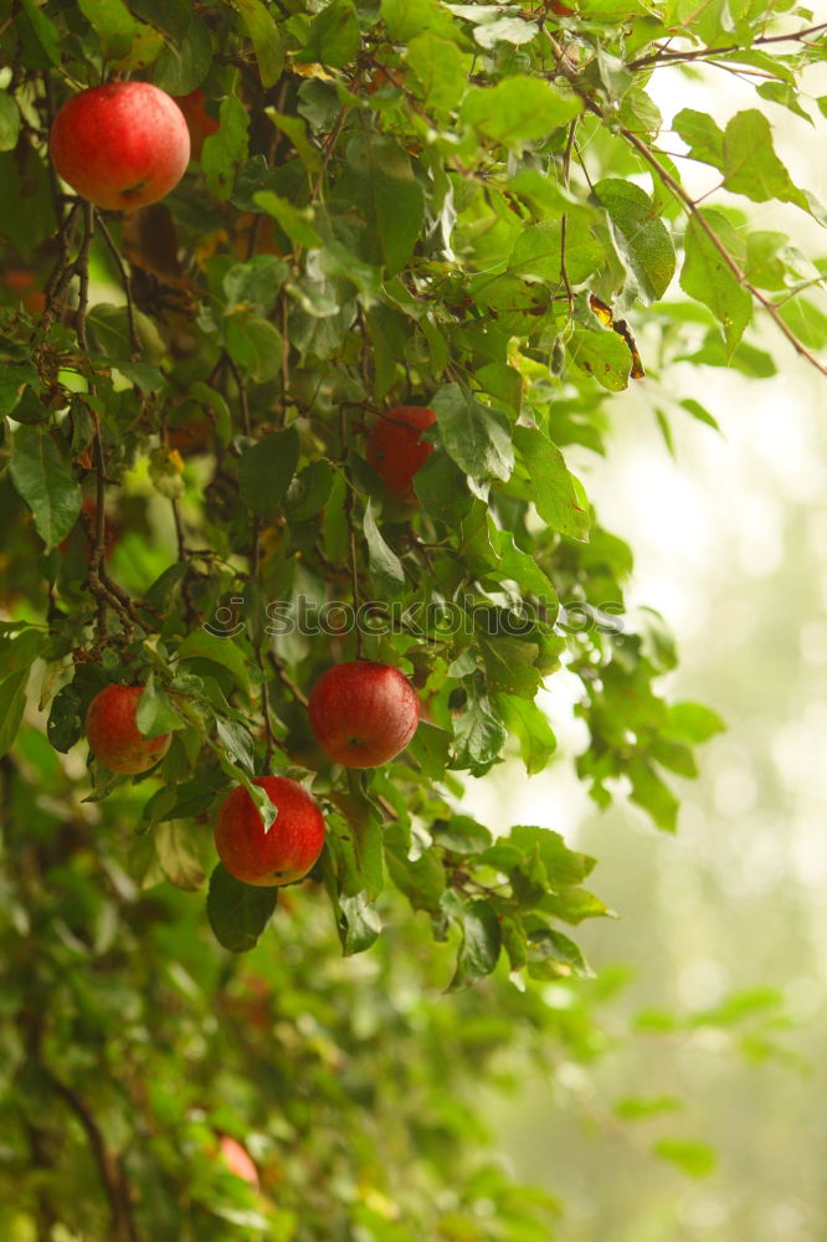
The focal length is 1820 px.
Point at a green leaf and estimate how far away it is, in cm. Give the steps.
Pixel: (715, 276)
Opposite edges: (702, 210), (730, 357)
Size in pixels = sqrt((730 - 702)^2 + (357 - 210)^2) = 150 px
Physical size: about 8.3 cm
Distance = focal length * physical size / size in pixels = 1820 * 8.3 / 150 = 100.7 cm
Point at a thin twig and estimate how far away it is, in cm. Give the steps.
Pixel: (349, 527)
Opposite edges: (342, 407), (359, 658)
Size in pixels = sqrt((359 - 342)^2 + (658 - 407)^2) = 252 px
Physical size: about 14.2 cm
Distance = focal length * physical size / size in pixels = 1820 * 14.2 / 252 = 102.6 cm
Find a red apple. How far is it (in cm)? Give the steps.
Pixel: (121, 144)
Opposite edges: (49, 142), (189, 147)
Size in pixels = sqrt((189 - 49)^2 + (147 - 142)^2) = 140 px
Physical size: about 7.5 cm
Distance = focal length * physical size / size in pixels = 1820 * 7.5 / 140 = 97.5 cm
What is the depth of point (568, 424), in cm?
129.8
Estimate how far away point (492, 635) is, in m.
1.016
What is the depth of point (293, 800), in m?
1.010
